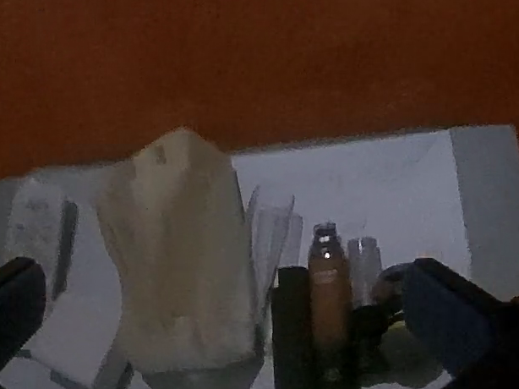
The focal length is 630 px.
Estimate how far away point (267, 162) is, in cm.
45.5
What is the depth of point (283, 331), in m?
0.371
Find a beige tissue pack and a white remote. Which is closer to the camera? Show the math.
Beige tissue pack: pixel (172, 214), depth ≈ 37.0 cm
White remote: pixel (40, 229), depth ≈ 47.8 cm
Compare the depths: 37.0 < 47.8
Closer to the camera: beige tissue pack
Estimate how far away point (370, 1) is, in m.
0.489
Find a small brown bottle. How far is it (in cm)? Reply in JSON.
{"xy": [331, 290], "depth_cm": 37.4}
